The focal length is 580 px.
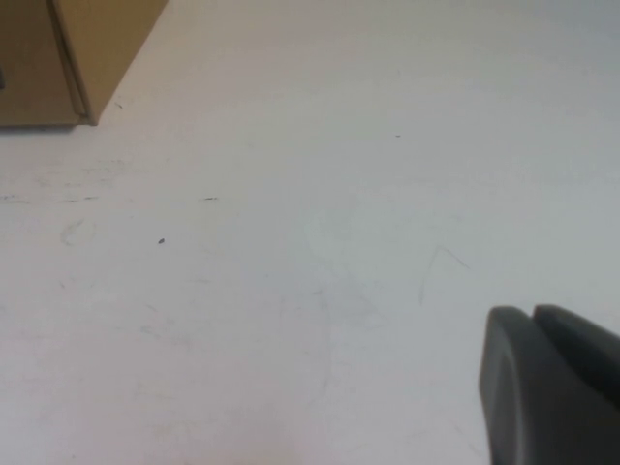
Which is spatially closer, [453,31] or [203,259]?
[203,259]

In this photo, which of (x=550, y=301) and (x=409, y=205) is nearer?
(x=550, y=301)

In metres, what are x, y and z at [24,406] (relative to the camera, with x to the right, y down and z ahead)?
(-0.122, 0.074, 0.260)

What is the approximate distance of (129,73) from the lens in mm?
523

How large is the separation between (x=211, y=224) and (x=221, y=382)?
0.116 meters

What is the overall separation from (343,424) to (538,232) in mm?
166

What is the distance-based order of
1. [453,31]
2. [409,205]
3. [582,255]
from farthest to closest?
[453,31]
[409,205]
[582,255]

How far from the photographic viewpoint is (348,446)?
23.8 cm

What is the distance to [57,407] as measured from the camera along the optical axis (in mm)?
259

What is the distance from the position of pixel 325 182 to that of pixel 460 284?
0.386ft

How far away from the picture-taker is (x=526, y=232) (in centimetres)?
33.3

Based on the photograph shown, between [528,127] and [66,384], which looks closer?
[66,384]

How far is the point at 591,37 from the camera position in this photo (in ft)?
1.754

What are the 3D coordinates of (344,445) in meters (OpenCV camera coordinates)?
(0.017, 0.084, 0.239)

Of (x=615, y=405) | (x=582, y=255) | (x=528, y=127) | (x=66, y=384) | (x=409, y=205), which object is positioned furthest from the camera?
(x=528, y=127)

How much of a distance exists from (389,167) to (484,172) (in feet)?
0.199

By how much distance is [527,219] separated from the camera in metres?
0.342

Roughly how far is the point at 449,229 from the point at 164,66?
0.322m

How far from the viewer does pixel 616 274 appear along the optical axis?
305 millimetres

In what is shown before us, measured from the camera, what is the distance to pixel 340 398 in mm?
256

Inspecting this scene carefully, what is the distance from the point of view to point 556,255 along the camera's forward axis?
31.8 cm

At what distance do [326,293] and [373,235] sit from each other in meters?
0.053

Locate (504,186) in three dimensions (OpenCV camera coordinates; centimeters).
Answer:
(12.6, -3.3, 36.8)
